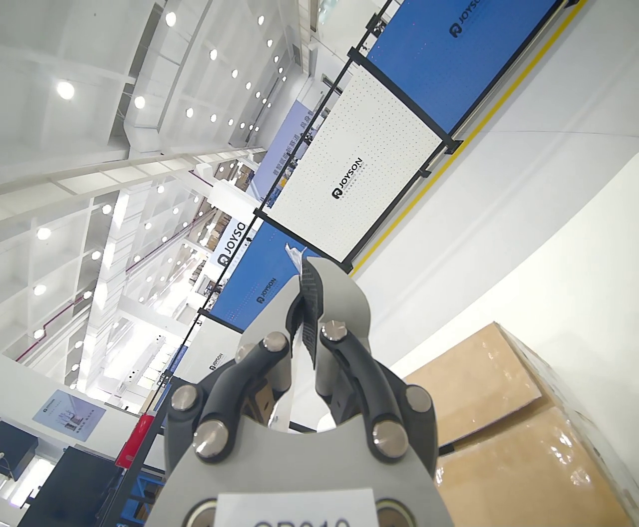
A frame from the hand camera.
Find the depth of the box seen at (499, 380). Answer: Maybe 10 in.
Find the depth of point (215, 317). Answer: Maybe 114 in.
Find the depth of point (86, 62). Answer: Maybe 114 in.
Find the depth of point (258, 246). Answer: Maybe 97 in.
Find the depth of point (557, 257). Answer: Maybe 16 in.
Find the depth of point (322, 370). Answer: Maybe 3 in.
